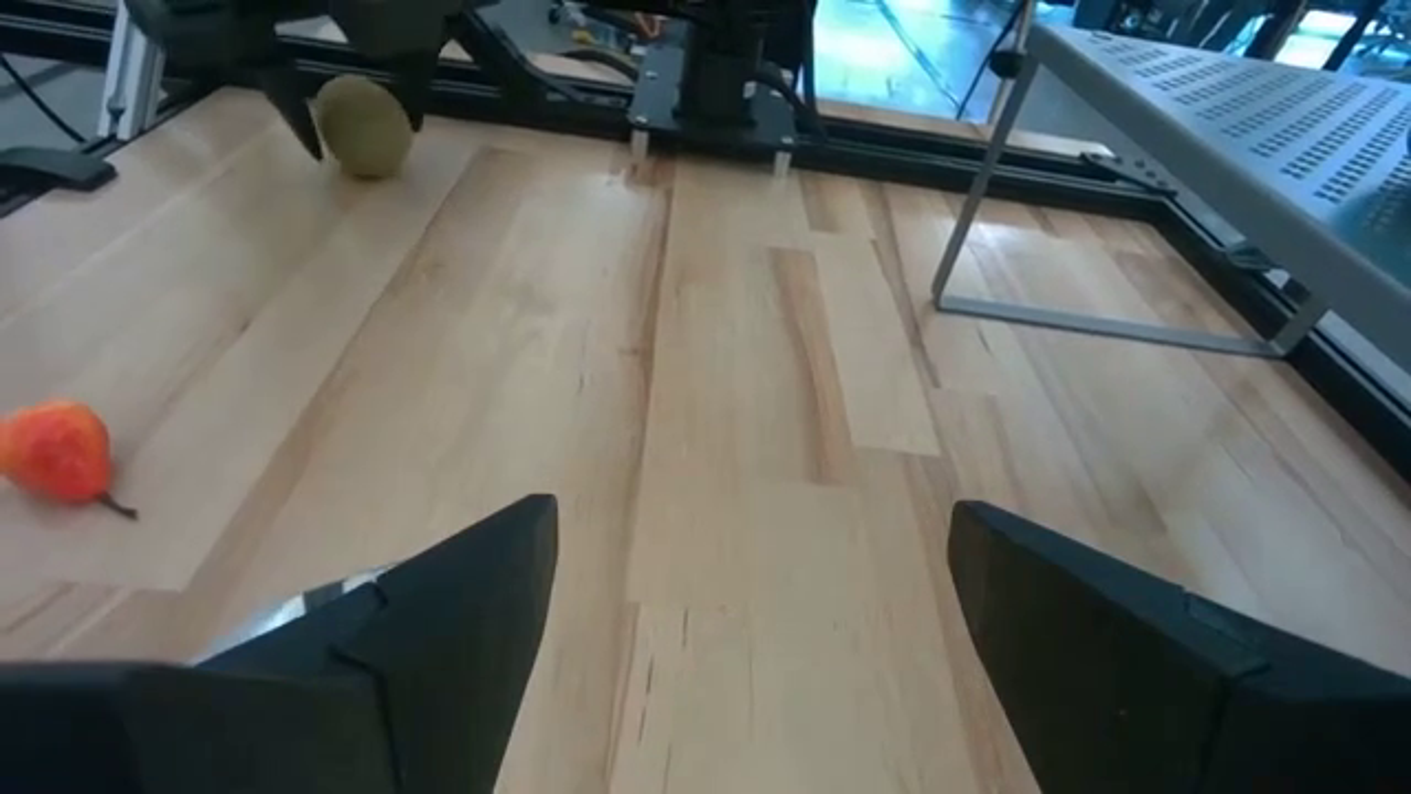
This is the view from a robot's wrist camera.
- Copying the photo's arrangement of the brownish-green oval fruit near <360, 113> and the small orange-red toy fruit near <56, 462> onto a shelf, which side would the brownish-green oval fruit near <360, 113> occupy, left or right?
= right
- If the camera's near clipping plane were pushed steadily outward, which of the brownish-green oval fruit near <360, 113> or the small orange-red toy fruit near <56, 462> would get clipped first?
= the small orange-red toy fruit
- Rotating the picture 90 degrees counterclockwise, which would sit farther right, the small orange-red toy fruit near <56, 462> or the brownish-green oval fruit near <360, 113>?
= the small orange-red toy fruit
